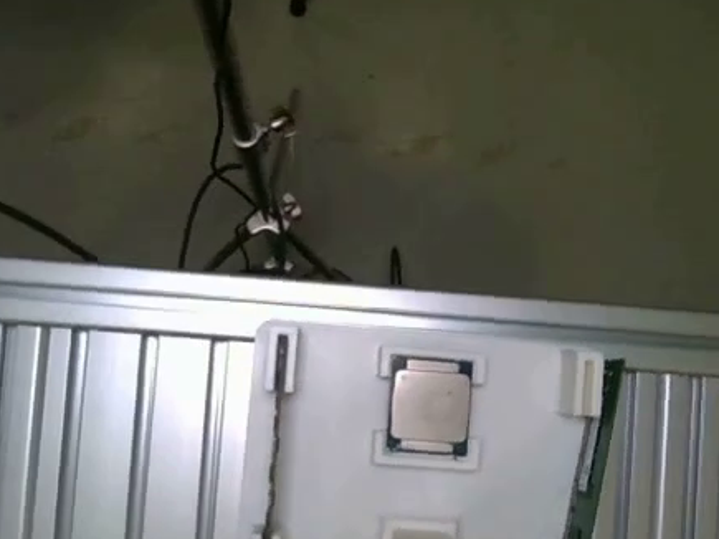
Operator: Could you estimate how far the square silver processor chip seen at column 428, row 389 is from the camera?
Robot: 0.352 m
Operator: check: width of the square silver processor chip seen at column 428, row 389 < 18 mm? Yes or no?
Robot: no
